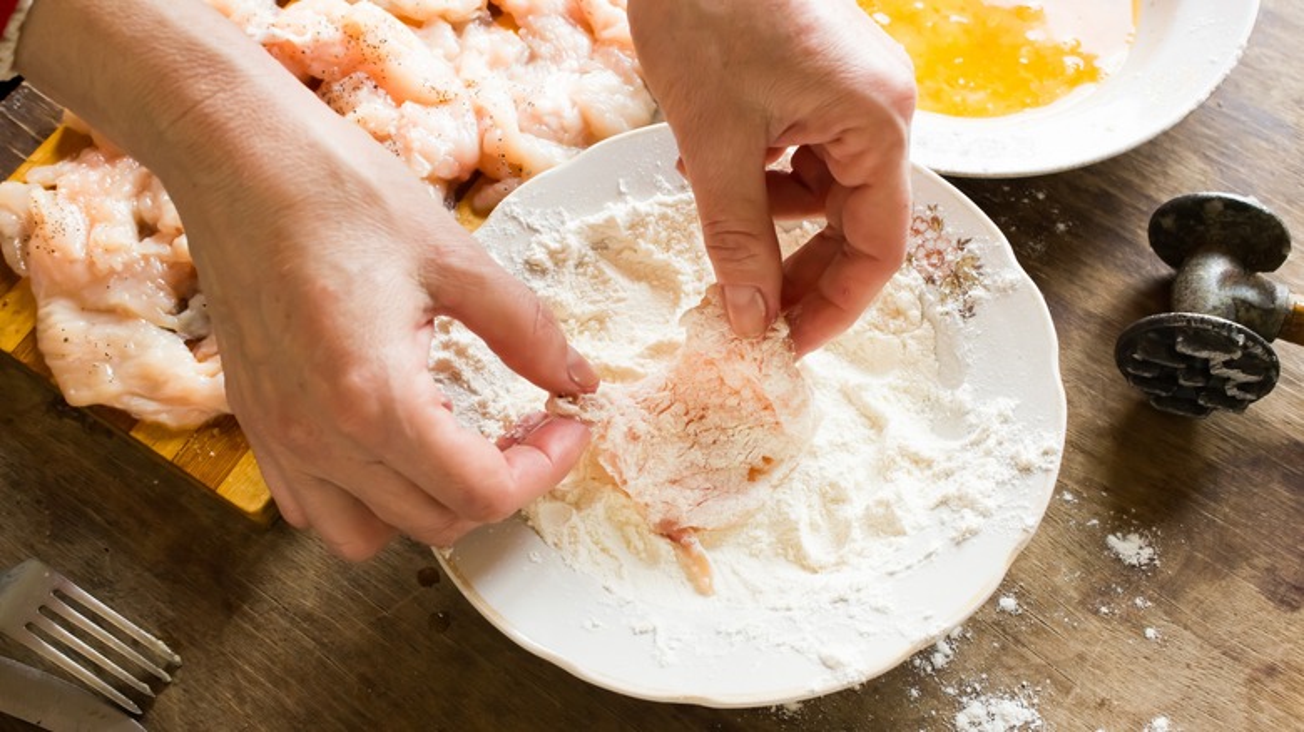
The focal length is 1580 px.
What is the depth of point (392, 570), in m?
0.61
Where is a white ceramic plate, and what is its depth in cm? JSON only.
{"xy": [731, 637], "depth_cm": 53.4}
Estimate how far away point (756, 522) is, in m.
0.57
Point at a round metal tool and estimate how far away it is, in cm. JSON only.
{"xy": [1196, 363], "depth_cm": 60.7}
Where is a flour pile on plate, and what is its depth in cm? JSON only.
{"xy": [853, 455], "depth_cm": 58.1}
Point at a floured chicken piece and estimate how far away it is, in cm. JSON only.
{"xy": [702, 432], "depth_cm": 57.0}
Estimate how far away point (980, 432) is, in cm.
57.0
